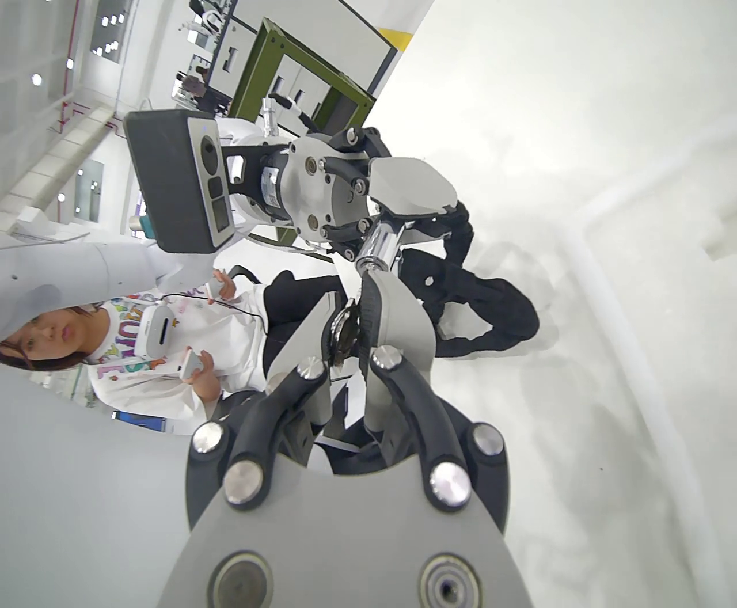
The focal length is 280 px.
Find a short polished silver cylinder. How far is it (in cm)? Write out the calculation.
Position in the image: (380, 250)
Opposite edges: (365, 240), (396, 255)
Size in the image = sqrt((396 - 365)^2 + (255 - 240)^2) = 34 px
Physical size ≈ 1.9 cm
Distance from the camera = focal length * physical size / size in the image = 280 * 1.9 / 34 = 15.6 cm
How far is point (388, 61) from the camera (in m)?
1.636
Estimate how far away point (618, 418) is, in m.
0.188
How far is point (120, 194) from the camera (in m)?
5.381
